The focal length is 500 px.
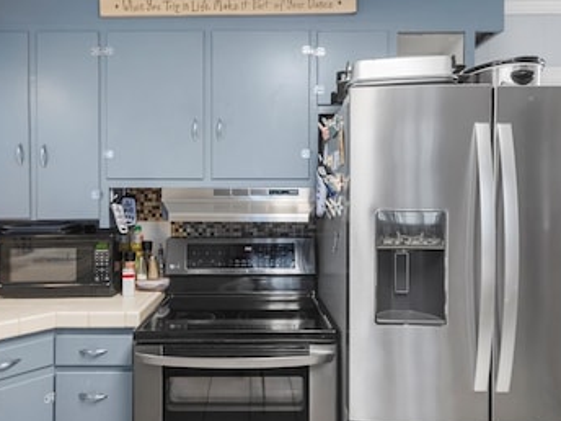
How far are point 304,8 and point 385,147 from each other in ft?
3.42

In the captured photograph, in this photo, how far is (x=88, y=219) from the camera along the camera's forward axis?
2.45 m

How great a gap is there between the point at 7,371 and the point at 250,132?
1.45 metres

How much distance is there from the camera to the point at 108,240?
2.34m

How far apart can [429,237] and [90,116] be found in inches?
66.5

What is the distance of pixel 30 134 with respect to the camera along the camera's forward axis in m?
2.43

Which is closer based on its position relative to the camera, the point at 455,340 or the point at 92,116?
the point at 455,340

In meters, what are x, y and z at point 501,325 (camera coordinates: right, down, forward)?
(0.74, 0.39, 1.67)

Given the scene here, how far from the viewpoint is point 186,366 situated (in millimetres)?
1811

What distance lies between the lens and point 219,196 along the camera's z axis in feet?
8.16

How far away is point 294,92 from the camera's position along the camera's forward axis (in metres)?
2.43

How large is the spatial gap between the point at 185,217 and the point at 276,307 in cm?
63

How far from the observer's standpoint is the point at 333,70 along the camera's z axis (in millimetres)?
2431

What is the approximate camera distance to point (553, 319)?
67.0 inches

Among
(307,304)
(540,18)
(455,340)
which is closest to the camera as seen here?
(455,340)

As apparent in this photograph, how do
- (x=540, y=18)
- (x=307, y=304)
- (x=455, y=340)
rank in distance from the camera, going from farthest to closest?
1. (x=540, y=18)
2. (x=307, y=304)
3. (x=455, y=340)

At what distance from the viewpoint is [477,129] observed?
1.70 metres

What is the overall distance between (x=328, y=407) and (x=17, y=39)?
222cm

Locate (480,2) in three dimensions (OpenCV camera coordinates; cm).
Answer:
(94, -98, 247)

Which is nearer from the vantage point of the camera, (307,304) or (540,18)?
(307,304)

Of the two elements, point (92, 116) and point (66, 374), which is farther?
point (92, 116)

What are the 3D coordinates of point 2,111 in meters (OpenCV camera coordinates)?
(-1.36, -0.48, 2.43)

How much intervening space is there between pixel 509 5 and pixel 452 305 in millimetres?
1961
